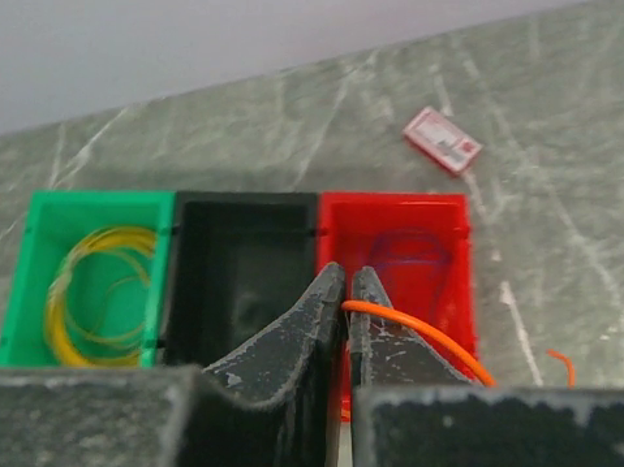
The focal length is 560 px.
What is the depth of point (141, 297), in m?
0.511
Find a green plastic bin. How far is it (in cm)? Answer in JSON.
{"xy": [113, 303], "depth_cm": 51.0}
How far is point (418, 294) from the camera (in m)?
0.509
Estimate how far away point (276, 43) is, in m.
0.558
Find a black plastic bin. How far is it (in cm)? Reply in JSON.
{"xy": [240, 275], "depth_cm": 51.9}
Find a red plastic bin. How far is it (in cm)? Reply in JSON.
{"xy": [397, 232], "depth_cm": 50.8}
